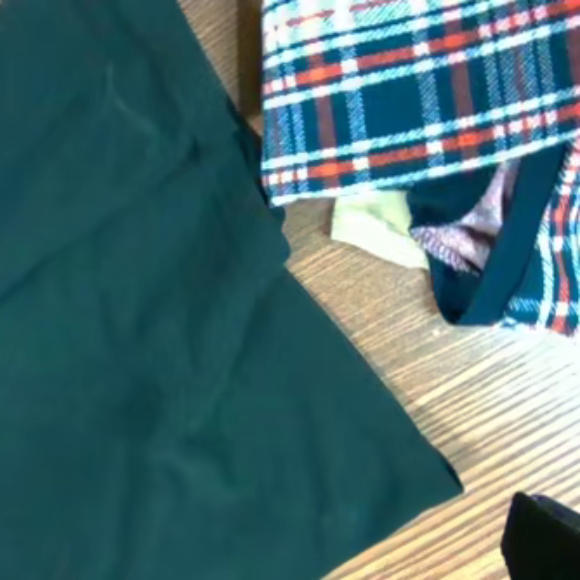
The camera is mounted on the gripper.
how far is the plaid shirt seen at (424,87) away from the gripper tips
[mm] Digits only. 170
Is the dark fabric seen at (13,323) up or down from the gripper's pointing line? down
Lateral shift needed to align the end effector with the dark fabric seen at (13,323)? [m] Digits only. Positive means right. -0.111
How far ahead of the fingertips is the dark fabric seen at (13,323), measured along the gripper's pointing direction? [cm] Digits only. 16.3
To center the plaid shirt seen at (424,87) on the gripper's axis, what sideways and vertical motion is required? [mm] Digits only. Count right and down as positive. (63, -61)
